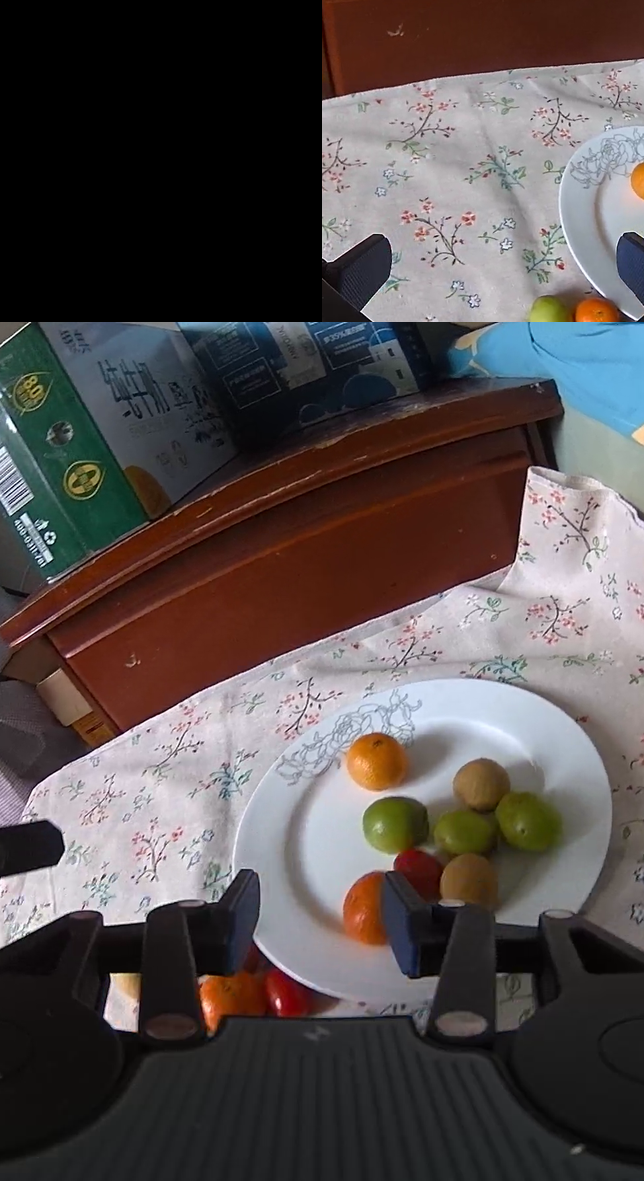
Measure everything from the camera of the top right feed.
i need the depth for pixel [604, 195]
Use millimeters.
308 mm
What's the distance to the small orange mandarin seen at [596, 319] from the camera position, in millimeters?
224 mm
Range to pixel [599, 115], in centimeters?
36.2 cm
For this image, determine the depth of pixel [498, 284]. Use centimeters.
25.8 cm
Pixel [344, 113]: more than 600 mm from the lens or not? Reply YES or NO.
NO
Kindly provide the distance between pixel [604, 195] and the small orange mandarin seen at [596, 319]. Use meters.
0.112 m
